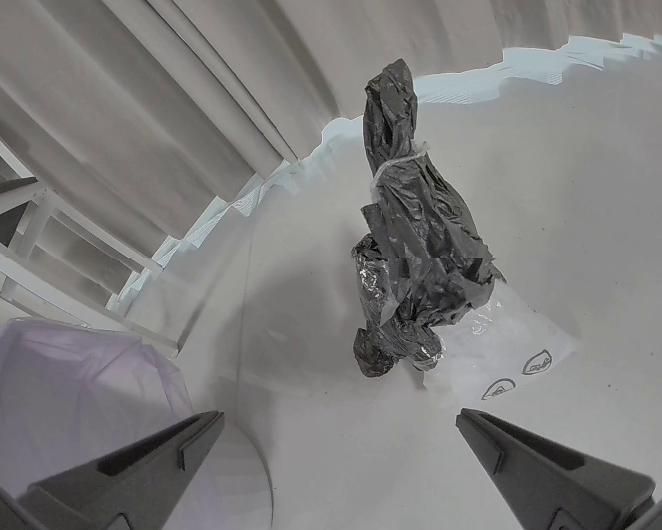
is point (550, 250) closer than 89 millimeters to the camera no
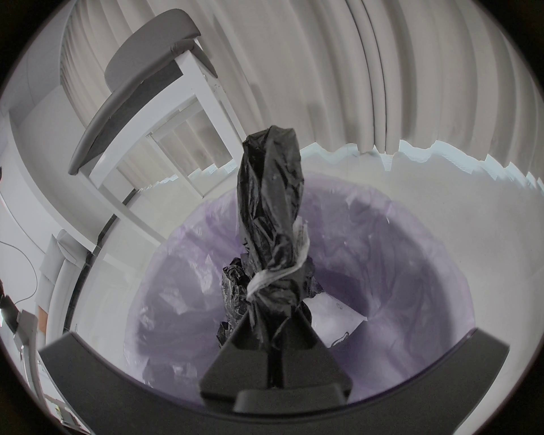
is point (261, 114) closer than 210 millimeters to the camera no
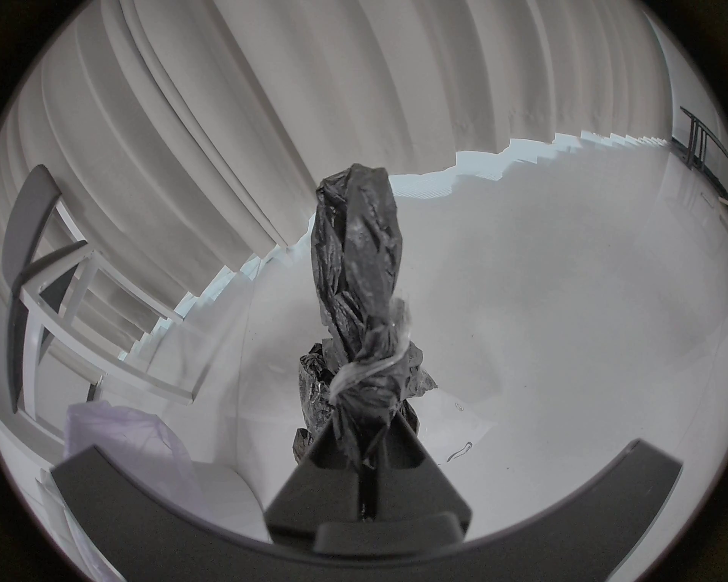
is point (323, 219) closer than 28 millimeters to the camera no
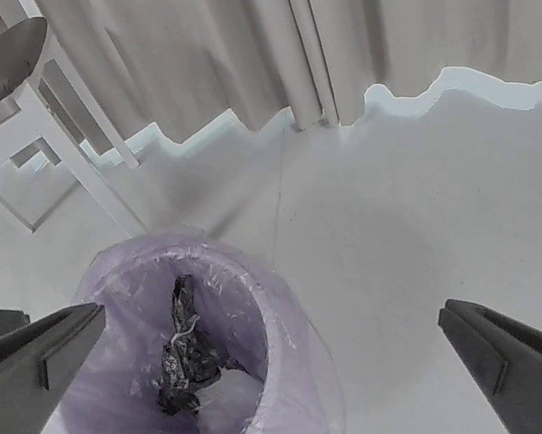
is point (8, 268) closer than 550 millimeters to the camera no
